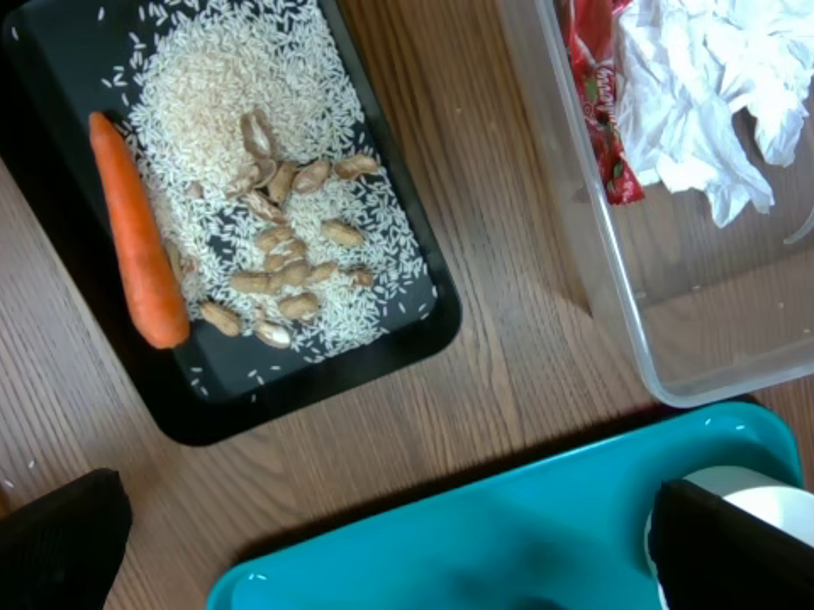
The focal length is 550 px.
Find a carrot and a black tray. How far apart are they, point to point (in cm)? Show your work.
Carrot: at (155, 304), depth ~ 30.9 cm
Black tray: at (29, 116), depth ~ 29.9 cm
Difference across the image ~ 12.2 cm
Depth difference = 30.9 - 29.9 = 1.0 cm
Distance = sqrt(difference across the image**2 + depth difference**2) = sqrt(12.2**2 + 1.0**2) = 12.2 cm
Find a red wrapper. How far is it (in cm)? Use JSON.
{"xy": [584, 26], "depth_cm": 27.2}
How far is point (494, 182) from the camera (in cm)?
32.5
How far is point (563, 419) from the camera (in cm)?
36.5
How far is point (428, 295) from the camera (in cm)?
33.8
